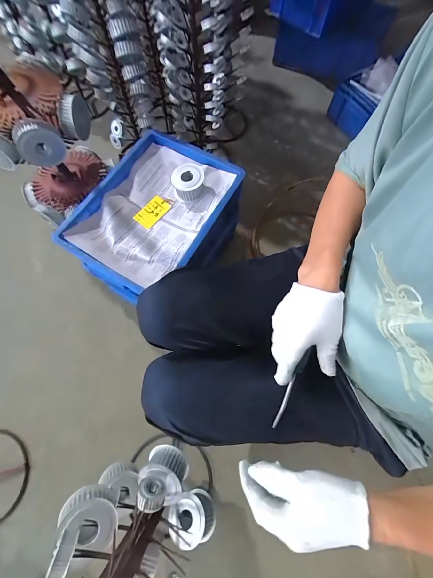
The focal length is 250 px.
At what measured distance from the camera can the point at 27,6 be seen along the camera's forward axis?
75.2 cm

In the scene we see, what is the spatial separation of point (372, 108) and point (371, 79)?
104 millimetres

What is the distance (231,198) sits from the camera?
2.043 ft

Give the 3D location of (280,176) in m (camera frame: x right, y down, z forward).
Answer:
(0.263, -0.463, 1.021)

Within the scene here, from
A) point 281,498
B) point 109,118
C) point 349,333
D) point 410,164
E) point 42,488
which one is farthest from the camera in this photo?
point 109,118

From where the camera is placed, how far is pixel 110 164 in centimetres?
82.0

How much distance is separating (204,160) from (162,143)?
122 millimetres

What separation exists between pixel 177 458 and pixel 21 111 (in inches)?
31.17

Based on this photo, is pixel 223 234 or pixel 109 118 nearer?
pixel 223 234

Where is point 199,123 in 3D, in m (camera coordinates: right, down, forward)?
(-0.060, -0.579, 0.870)

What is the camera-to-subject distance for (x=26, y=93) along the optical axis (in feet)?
1.774

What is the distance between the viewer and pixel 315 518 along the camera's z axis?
24.4cm

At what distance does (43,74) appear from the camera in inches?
23.06

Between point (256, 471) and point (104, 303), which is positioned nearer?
point (256, 471)

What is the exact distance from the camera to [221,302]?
410 millimetres

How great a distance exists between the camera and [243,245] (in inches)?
35.73

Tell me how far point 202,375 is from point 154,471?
0.730 ft

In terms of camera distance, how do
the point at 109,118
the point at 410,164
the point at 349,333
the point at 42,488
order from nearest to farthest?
the point at 410,164 < the point at 349,333 < the point at 42,488 < the point at 109,118

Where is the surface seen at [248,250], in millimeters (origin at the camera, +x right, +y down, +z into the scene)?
(114, -135, 872)

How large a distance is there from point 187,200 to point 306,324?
46.1 centimetres

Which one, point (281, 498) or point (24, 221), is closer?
point (281, 498)

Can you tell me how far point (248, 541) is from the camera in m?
0.606

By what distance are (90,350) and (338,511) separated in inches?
29.15
